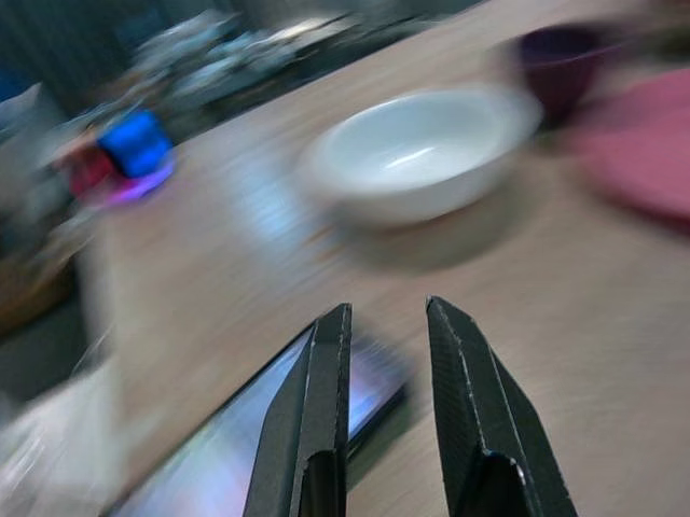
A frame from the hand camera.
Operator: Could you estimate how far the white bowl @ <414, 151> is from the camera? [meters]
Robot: Estimated at 0.368m.
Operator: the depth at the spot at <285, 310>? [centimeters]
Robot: 28.2cm, roughly.
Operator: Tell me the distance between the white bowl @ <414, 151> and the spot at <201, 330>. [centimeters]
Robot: My estimate is 22.1cm.
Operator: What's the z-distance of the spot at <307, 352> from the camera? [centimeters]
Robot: It's 8.5cm away.
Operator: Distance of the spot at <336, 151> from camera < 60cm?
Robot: Yes.
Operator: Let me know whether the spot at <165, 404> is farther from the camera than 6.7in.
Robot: Yes.
